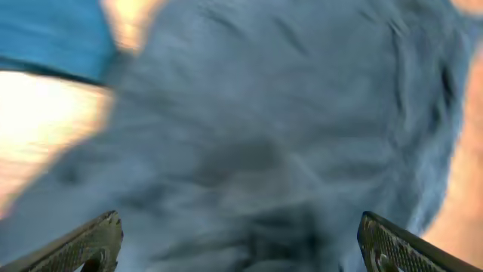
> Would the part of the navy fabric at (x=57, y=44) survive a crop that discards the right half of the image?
yes
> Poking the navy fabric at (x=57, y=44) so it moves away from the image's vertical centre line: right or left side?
right
